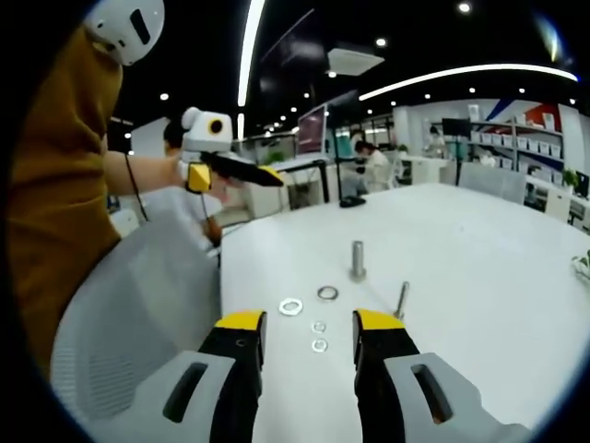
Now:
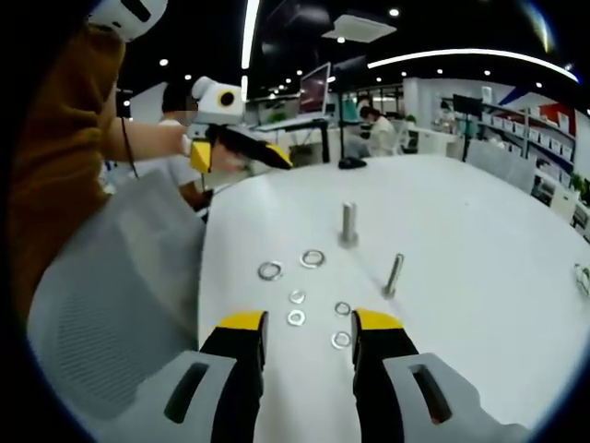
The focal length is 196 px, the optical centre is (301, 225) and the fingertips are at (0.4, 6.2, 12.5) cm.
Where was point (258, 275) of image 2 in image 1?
[279, 311]
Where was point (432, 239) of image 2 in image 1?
[434, 265]
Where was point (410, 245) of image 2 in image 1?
[415, 274]
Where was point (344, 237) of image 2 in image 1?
[354, 272]
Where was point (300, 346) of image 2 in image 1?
[322, 370]
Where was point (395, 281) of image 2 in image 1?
[403, 306]
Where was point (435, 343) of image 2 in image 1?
[444, 354]
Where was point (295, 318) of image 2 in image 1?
[318, 346]
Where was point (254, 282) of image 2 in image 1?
[277, 318]
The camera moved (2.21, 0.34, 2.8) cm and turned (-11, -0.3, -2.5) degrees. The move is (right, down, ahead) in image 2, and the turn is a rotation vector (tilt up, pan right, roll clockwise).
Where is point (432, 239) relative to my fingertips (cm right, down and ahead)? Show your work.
Same point in image 1: (434, 265)
Lens distortion: too large to triangulate
Depth ≈ 27.3 cm
Right of the camera ≈ 21.8 cm
Down from the camera ≈ 2.4 cm
Offset = (right, down, depth) − fingertips = (21.8, 2.4, 27.3) − (0.4, 6.2, 12.5) = (21.4, -3.8, 14.8) cm
Between the fingers? no
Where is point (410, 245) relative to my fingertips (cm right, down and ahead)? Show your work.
Same point in image 1: (415, 274)
Lens distortion: too large to triangulate
Depth ≈ 26.8 cm
Right of the camera ≈ 16.8 cm
Down from the camera ≈ 3.2 cm
Offset = (right, down, depth) − fingertips = (16.8, 3.2, 26.8) − (0.4, 6.2, 12.5) = (16.4, -3.0, 14.3) cm
Between the fingers? no
